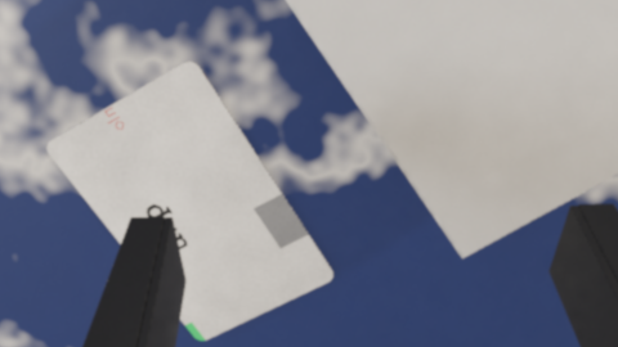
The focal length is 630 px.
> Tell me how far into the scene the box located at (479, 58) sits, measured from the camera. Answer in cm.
14.1
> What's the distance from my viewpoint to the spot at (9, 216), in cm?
19.7
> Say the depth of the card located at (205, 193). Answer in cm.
19.5
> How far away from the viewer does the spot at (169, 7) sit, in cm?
17.1
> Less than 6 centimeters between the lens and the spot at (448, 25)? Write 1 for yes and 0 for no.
0
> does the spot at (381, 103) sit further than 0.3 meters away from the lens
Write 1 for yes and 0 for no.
0
